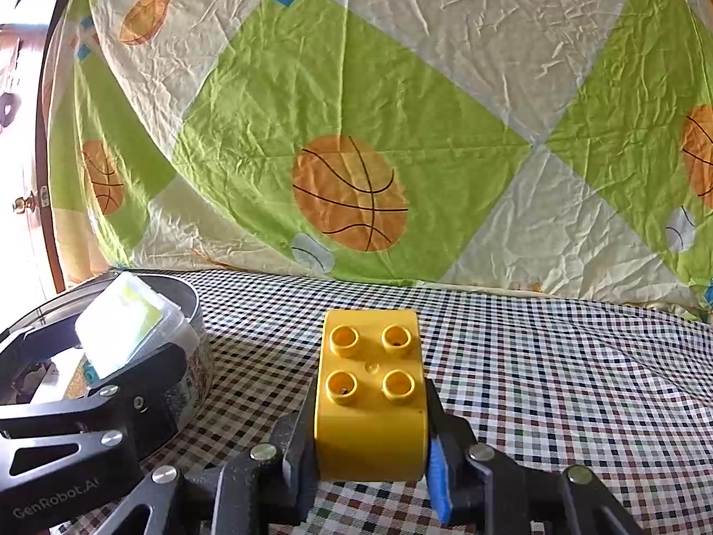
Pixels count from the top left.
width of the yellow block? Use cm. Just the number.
3.1
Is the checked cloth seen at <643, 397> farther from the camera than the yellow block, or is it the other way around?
checked cloth
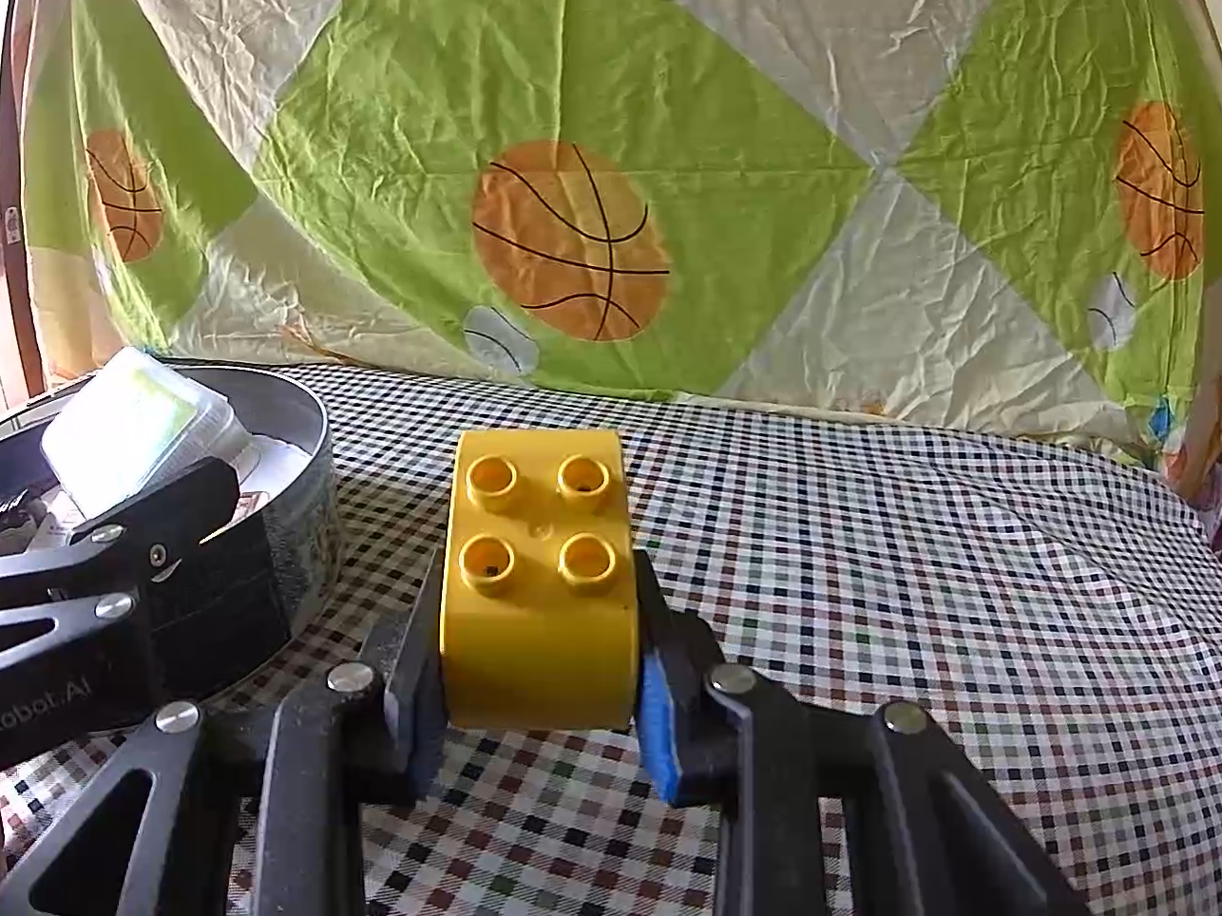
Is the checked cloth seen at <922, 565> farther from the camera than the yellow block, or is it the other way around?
checked cloth
